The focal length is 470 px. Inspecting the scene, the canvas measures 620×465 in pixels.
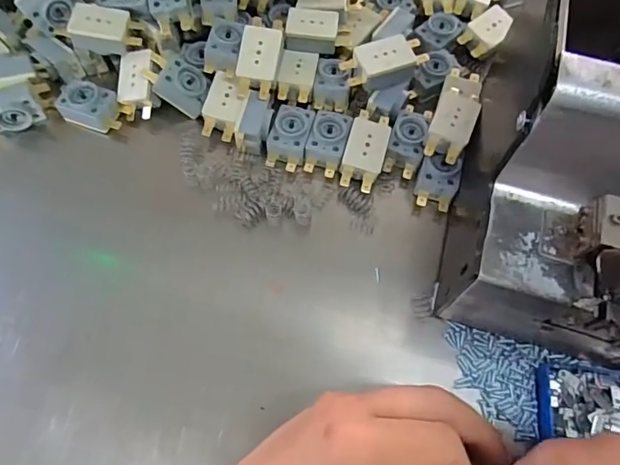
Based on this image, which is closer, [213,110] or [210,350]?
[213,110]

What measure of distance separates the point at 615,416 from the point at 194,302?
30.5cm

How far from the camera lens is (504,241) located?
22.8 centimetres

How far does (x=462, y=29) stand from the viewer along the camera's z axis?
37.1 cm

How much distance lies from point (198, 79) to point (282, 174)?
9.3 centimetres

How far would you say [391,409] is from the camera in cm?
20.4

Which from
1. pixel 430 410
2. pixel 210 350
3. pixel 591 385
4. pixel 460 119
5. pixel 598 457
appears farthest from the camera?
pixel 210 350

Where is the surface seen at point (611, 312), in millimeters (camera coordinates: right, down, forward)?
(143, 38, 223)

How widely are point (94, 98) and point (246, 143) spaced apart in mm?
117

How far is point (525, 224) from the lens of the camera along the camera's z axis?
0.761ft

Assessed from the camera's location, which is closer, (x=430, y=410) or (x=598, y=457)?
(x=598, y=457)

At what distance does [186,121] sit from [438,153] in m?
0.188

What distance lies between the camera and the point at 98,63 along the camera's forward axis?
35.9cm

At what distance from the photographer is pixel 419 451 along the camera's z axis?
0.189 m

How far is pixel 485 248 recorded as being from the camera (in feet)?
0.743

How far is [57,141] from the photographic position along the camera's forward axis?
1.175 feet

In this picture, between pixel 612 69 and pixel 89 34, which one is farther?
pixel 89 34

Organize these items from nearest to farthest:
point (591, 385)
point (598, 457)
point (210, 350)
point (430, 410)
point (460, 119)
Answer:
point (598, 457) → point (430, 410) → point (591, 385) → point (460, 119) → point (210, 350)

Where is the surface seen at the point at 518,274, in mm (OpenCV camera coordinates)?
(98, 20, 221)

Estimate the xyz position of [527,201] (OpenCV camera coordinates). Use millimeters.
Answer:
(110, -16, 238)

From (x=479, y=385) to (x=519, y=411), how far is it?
0.025 metres

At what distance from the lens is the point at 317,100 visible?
1.122 feet

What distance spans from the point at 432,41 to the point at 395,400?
10.95 inches
